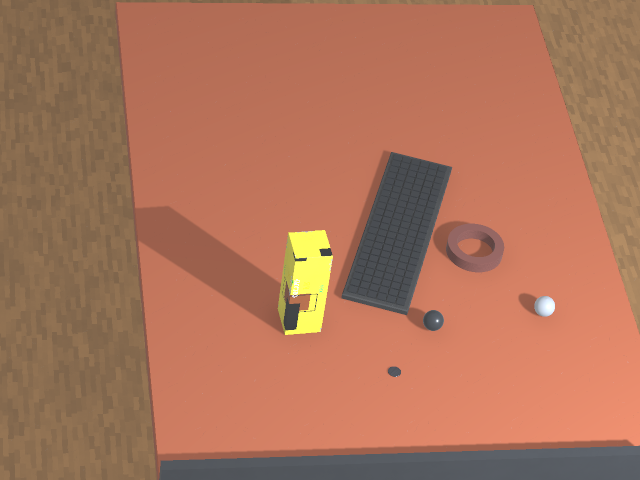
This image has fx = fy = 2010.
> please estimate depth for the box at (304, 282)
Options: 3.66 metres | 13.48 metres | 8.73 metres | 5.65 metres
3.66 metres
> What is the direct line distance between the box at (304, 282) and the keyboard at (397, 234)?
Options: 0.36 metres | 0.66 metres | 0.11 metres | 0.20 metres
0.36 metres
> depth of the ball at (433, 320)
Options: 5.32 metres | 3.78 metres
3.78 metres
